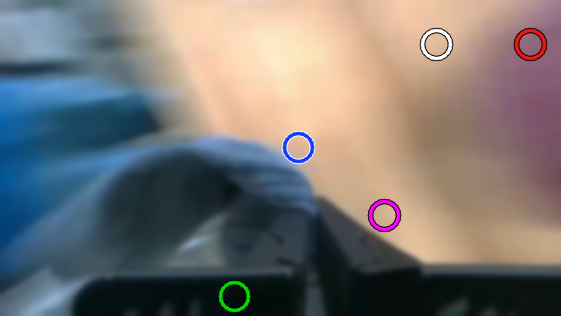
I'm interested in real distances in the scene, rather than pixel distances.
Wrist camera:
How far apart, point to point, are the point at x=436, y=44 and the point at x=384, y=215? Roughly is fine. 124 mm
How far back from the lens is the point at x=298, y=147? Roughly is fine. 237 mm
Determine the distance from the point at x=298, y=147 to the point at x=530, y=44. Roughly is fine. 158 mm
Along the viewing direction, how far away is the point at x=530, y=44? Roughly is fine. 156 mm
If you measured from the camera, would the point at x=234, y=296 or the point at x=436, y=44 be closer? the point at x=234, y=296
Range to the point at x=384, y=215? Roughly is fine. 218 mm
